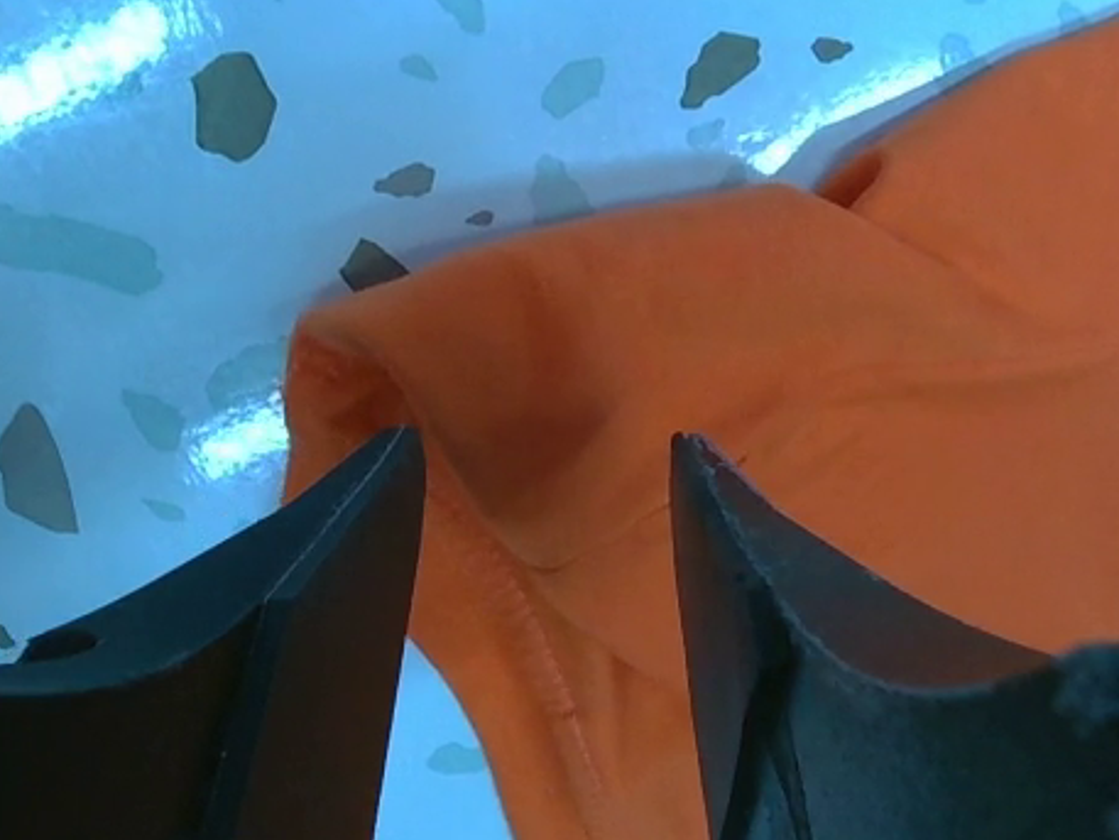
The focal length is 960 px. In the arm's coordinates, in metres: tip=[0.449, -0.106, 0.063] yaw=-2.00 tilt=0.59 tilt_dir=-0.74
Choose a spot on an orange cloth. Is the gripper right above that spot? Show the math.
Orange cloth: at (1039, 366)
Where the gripper would land: (511, 362)
Error right in the picture ≈ 0.128 m
Error up in the picture ≈ -0.015 m
Picture right, in the arm's axes = (cos(yaw), sin(yaw)) = (cos(-2.00), sin(-2.00)) = (-0.416, -0.909)
Picture up, in the arm's axes = (-sin(yaw), cos(yaw)) = (0.909, -0.416)
Move = error right × picture right + error up × picture up = 0.128 × (-0.416, -0.909) + (-0.015) × (0.909, -0.416) = (-0.067, -0.110) m
New position = tip + move = (0.449, -0.106) + (-0.067, -0.110) = (0.382, -0.216) m
Distance to move = √((-0.067)² + (-0.110)²) = 0.129 m
Lined up (within 0.02 m)? 0.129 ≥ 0.02, so no
